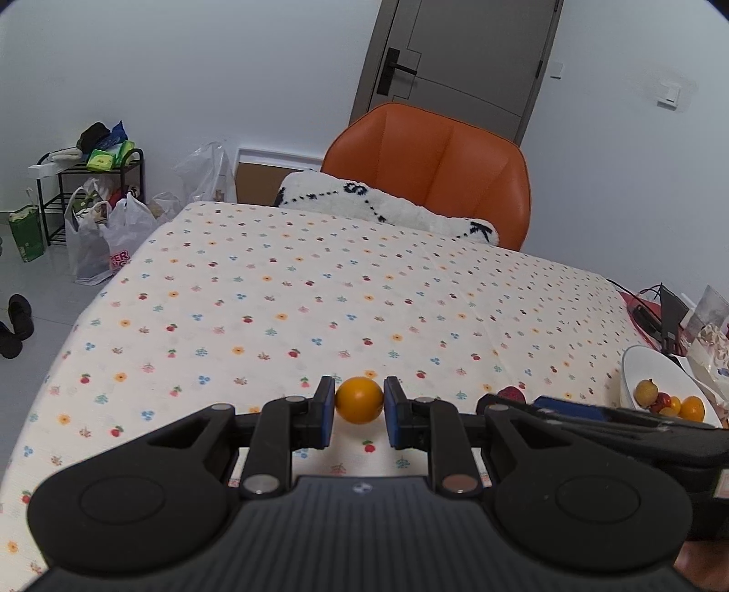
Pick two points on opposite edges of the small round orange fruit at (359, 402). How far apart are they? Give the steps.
Actual size ≈ 2.1 cm
Edges: (359, 376), (359, 423)
Size in the image = 423 - 376 = 47 px
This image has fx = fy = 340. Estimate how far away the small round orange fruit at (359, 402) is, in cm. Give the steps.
Depth = focal length * actual size / size in the image = 340 * 2.1 / 47 = 15.2 cm
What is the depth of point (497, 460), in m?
0.080
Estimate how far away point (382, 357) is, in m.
0.238
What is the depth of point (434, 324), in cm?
28.5
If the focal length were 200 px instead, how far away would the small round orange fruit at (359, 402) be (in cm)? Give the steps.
Depth = focal length * actual size / size in the image = 200 * 2.1 / 47 = 8.9 cm
